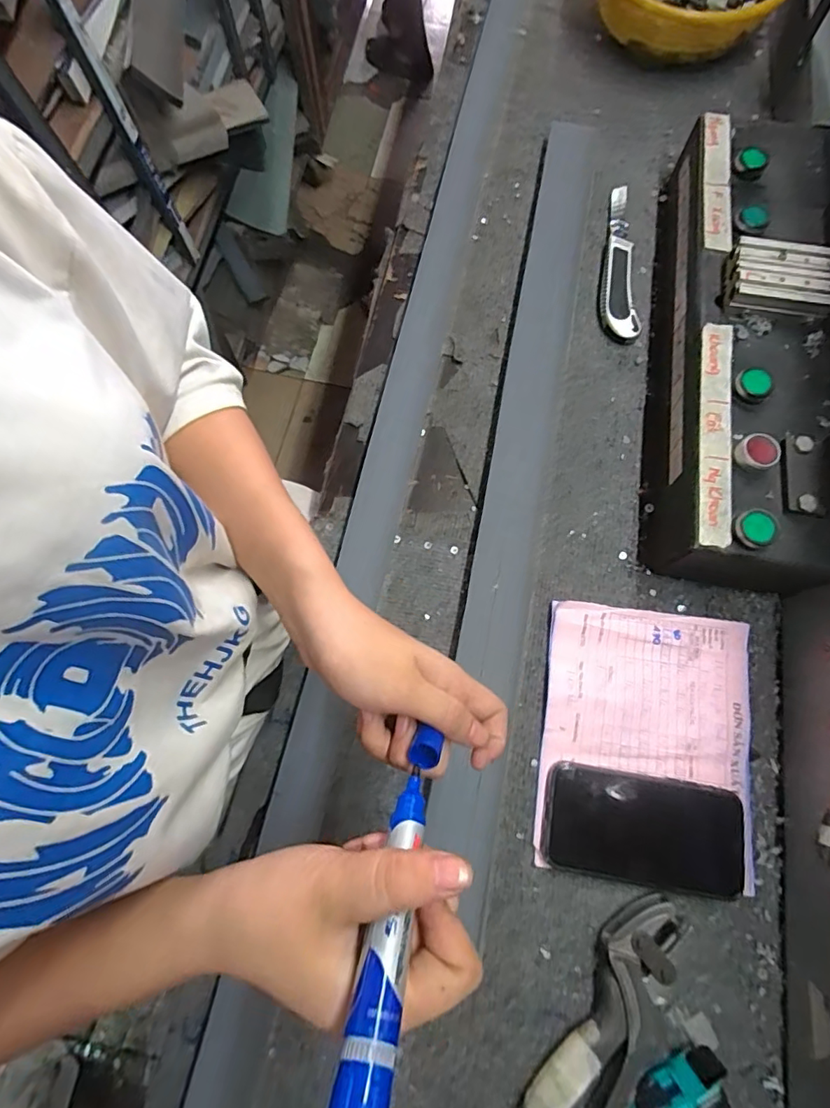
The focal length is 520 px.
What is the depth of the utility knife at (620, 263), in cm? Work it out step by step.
Edge pixels: (613, 188), (629, 344)
Real span across the view ≈ 16.3 cm
Span in the image = √((629 − 613)² + (344 − 188)²) = 157 px
Depth = focal length × real span ÷ span in the image = 520 × 16.3 ÷ 157 = 54.0 cm
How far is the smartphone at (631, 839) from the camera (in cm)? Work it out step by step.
Edge pixels: (544, 815), (745, 848)
Real span across the view ≈ 15.4 cm
Span in the image = √((745 − 544)² + (848 − 815)²) = 204 px
Depth = focal length × real span ÷ span in the image = 520 × 15.4 ÷ 204 = 39.3 cm
